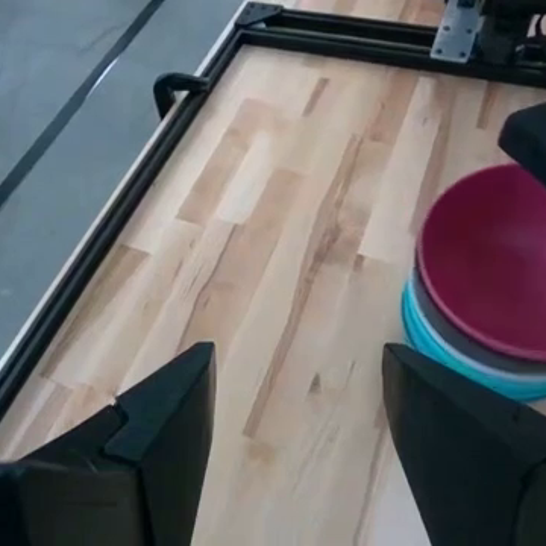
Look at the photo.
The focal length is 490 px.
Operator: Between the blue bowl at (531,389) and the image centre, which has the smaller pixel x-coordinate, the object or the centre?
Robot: The centre
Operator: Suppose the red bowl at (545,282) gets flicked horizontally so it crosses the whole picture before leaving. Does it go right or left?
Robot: Left
